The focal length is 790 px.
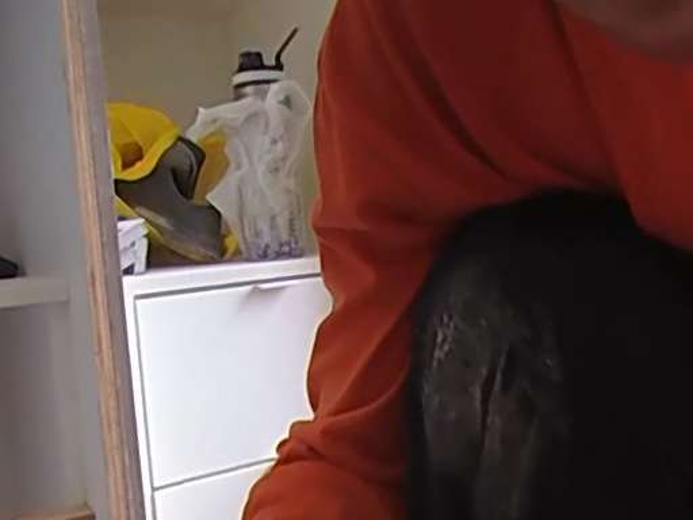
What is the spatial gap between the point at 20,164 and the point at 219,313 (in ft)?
1.653

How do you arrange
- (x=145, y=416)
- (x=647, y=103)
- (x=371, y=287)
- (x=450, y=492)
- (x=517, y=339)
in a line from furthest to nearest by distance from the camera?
(x=145, y=416), (x=371, y=287), (x=450, y=492), (x=517, y=339), (x=647, y=103)

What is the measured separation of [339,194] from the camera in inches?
10.77

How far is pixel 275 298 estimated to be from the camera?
36.99 inches

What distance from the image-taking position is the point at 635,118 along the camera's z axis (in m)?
0.221

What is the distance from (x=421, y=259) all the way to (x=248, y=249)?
75.5cm

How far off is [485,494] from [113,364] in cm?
59.1

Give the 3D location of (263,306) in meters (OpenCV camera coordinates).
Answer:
(-0.099, 0.055, 0.933)

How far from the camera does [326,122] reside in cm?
28.2

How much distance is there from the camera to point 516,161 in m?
0.254

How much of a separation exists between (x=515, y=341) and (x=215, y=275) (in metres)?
0.710

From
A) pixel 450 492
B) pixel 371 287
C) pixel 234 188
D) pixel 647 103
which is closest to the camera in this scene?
pixel 647 103

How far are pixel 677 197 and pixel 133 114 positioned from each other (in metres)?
0.928

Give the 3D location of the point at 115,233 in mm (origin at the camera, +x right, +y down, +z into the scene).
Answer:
(-231, -26, 782)

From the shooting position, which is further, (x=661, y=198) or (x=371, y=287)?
(x=371, y=287)

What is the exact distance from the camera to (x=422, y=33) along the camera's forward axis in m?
0.243

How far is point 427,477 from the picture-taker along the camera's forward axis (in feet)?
0.905

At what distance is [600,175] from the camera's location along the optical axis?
0.248 meters

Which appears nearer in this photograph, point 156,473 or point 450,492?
point 450,492

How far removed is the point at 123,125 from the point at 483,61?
0.871m

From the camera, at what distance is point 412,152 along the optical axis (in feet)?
0.843

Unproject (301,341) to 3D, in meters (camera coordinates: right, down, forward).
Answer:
(-0.055, 0.099, 0.953)

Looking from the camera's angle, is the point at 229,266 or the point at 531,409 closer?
the point at 531,409
